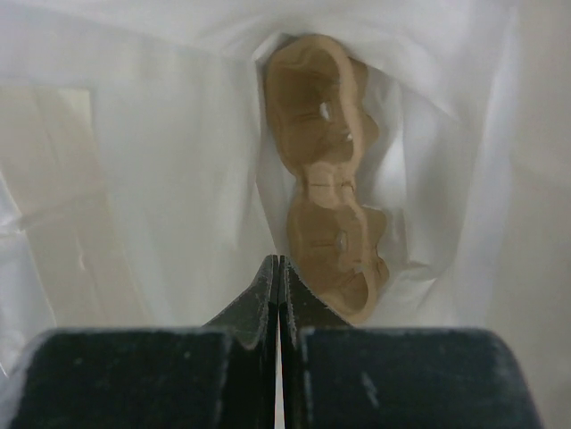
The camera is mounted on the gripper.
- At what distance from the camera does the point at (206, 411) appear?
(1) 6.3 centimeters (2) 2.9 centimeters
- 2
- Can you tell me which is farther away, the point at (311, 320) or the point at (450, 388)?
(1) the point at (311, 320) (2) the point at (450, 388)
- 1
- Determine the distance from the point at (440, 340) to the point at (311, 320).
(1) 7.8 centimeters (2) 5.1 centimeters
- 2
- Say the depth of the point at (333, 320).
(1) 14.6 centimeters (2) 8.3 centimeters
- 2
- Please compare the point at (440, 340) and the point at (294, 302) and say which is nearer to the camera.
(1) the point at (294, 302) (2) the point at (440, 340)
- 2
